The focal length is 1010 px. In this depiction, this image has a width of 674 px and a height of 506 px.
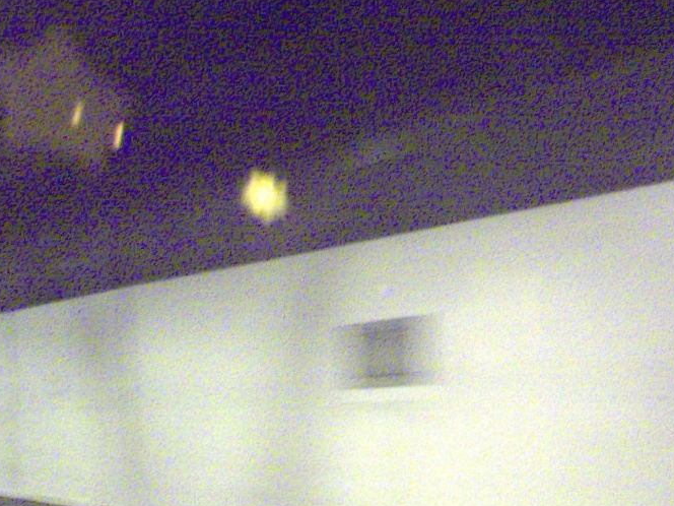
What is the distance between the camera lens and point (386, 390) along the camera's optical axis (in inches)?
354

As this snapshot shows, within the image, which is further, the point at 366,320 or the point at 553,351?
the point at 366,320

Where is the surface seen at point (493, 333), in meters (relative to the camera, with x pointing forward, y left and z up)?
(7.92, -1.22, -0.60)

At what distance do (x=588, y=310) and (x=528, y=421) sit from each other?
103cm

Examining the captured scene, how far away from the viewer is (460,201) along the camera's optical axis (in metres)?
8.36

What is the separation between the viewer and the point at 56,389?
14924 millimetres

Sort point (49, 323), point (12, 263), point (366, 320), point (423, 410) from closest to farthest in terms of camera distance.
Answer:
point (423, 410)
point (366, 320)
point (49, 323)
point (12, 263)

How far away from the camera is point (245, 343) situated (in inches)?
429

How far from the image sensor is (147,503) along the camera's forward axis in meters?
12.6

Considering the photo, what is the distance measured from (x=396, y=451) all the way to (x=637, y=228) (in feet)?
10.2

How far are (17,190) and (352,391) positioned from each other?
28.0 feet

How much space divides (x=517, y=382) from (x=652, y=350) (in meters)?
1.31

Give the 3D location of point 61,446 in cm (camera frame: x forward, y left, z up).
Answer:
(1475, 364, -259)

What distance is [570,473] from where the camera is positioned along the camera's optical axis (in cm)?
718

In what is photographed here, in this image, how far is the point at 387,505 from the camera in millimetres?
8891

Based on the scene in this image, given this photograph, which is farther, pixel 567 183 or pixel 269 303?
pixel 269 303

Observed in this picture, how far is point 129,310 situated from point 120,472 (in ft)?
6.42

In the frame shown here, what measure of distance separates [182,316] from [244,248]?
143 centimetres

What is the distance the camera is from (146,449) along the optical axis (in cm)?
1263

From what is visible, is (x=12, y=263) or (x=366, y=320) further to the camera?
(x=12, y=263)

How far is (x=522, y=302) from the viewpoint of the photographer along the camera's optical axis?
7.70 m

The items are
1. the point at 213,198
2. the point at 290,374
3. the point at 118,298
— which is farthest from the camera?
the point at 118,298

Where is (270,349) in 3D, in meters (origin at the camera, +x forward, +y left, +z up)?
(10.55, 0.64, -0.94)
